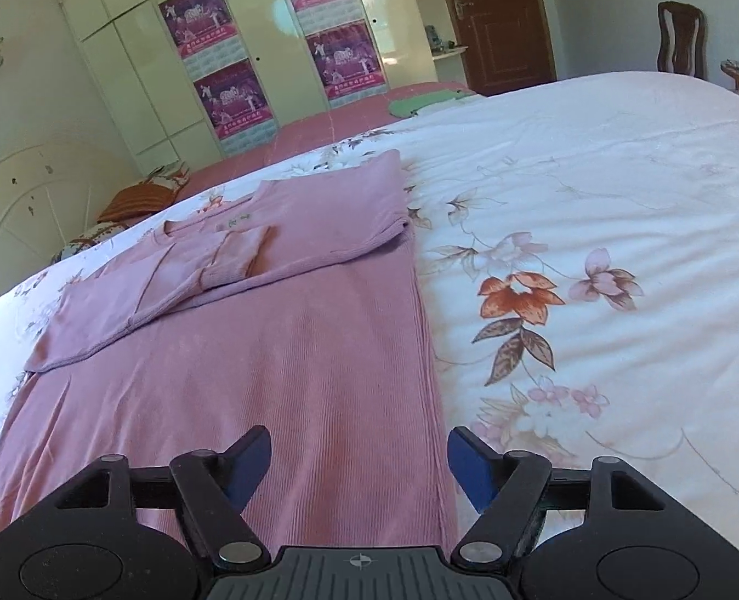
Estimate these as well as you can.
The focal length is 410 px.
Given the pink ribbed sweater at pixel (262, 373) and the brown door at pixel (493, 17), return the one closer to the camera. Between the pink ribbed sweater at pixel (262, 373) and the brown door at pixel (493, 17), the one more in the foreground is the pink ribbed sweater.
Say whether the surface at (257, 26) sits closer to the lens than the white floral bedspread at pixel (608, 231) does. nope
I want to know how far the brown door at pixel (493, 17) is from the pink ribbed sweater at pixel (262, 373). Taking depth into account, the brown door at pixel (493, 17) and the pink ribbed sweater at pixel (262, 373) are 343.7 cm apart.
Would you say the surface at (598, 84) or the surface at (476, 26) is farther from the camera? Of the surface at (598, 84) and the surface at (476, 26), the more distant from the viewpoint is the surface at (476, 26).
